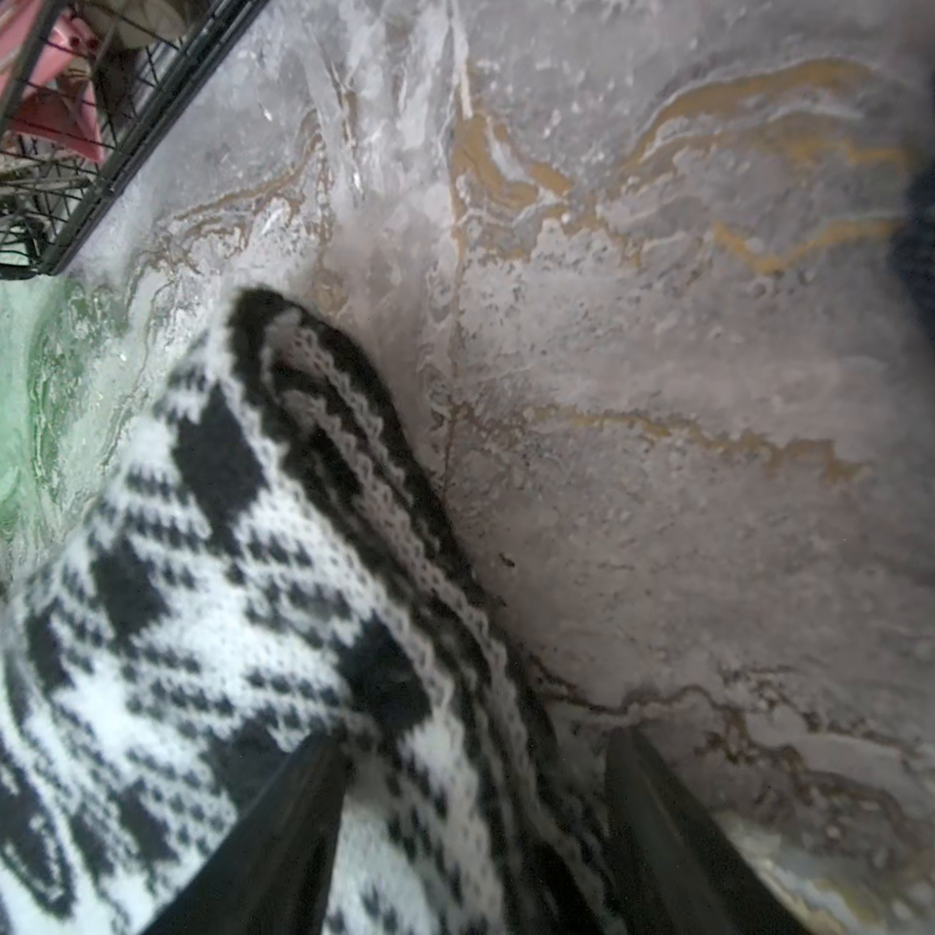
[request] In the wrist cam view, is the cloth seen at (261, 601) up or down from where the gripper points, and by how much? A rough figure will do.
[reply] 2 centimeters up
[request] The gripper must shift which way to line up with the cloth seen at (261, 601), left or right?
[reply] left
[request] Checking: how far is the cloth seen at (261, 601) from my camera right now? A rough figure will do.
[reply] 10 centimeters
